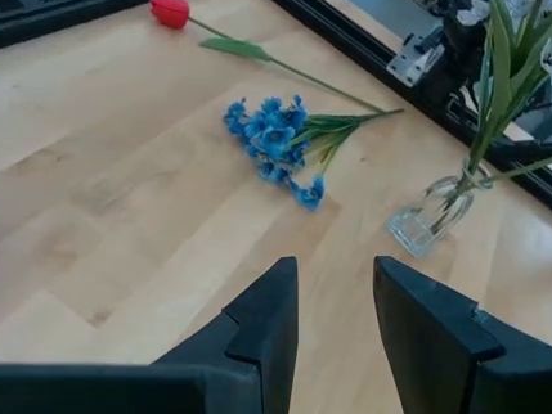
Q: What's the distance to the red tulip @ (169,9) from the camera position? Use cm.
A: 50.2
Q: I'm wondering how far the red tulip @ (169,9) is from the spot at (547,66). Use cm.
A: 41.2
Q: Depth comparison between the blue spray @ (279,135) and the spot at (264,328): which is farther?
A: blue spray @ (279,135)
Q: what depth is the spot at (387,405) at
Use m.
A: 0.339
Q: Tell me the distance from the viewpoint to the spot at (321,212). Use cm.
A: 43.6
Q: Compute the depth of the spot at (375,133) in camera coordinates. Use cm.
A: 55.7
